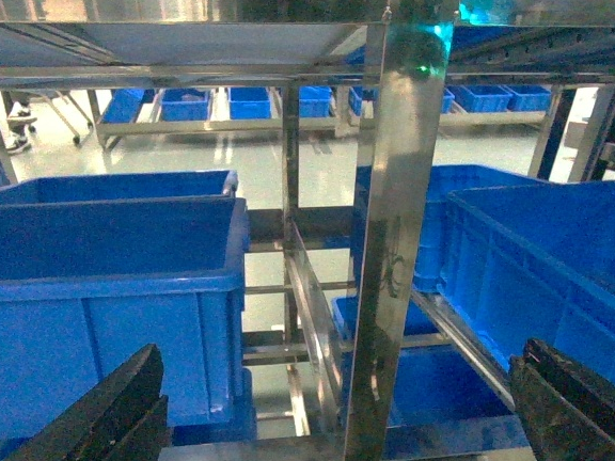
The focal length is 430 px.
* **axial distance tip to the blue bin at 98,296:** 221 millimeters
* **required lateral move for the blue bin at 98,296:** left
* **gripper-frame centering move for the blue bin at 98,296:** 181 millimeters left and 147 millimeters down
